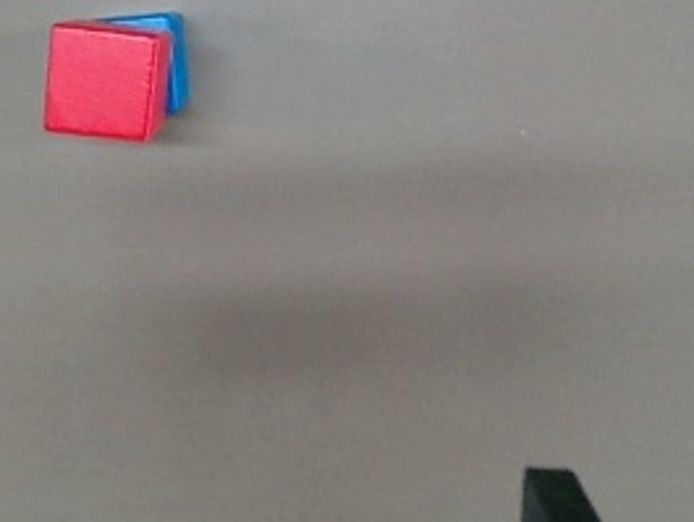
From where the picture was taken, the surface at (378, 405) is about 23.4 inches away.
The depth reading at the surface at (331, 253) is 22.4 inches.
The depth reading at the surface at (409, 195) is 22.1 inches.
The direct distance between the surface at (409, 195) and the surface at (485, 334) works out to 3.6 inches.
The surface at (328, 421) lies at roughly 23.4 inches from the camera.
